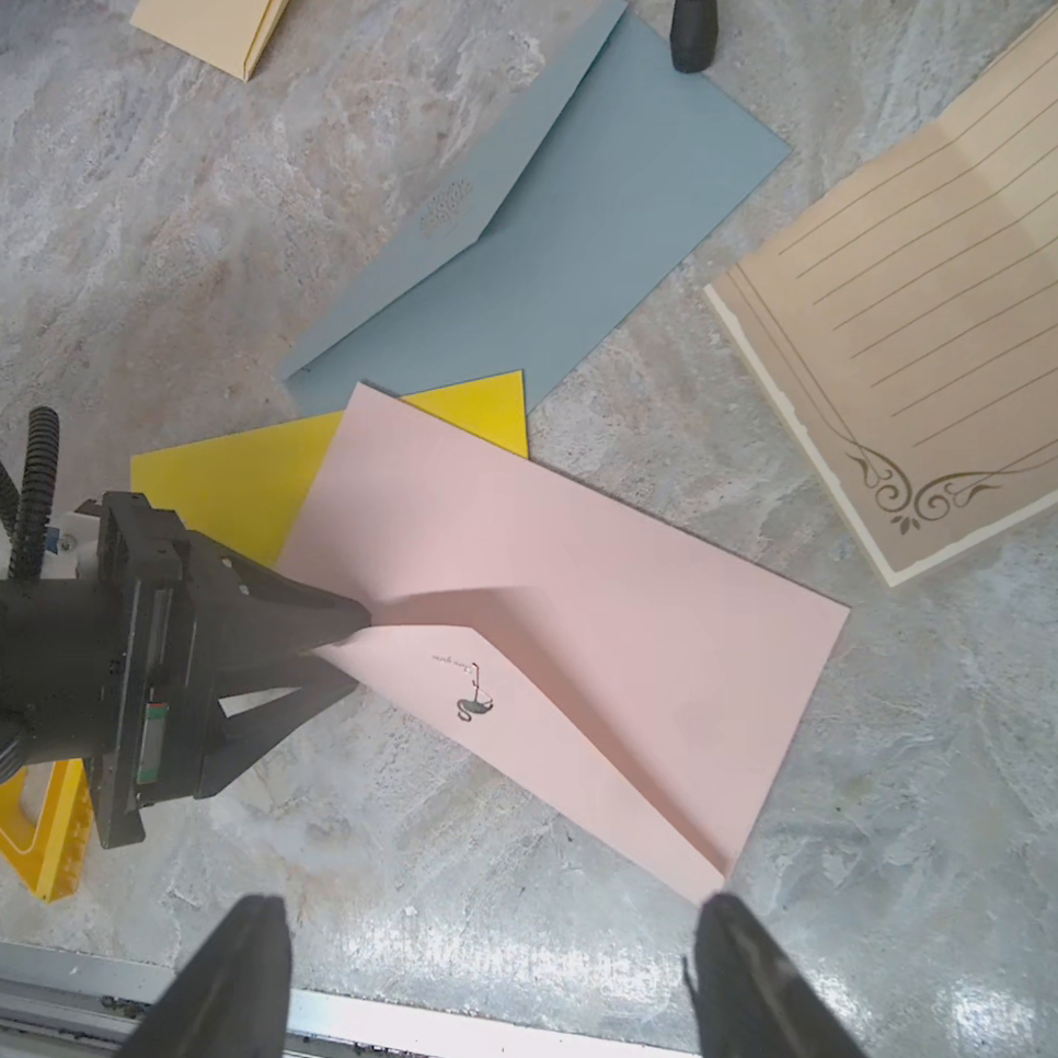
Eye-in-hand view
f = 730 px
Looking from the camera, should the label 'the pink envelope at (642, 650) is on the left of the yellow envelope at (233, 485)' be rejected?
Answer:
yes
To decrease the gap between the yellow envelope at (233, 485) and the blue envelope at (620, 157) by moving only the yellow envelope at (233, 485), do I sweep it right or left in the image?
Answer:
right
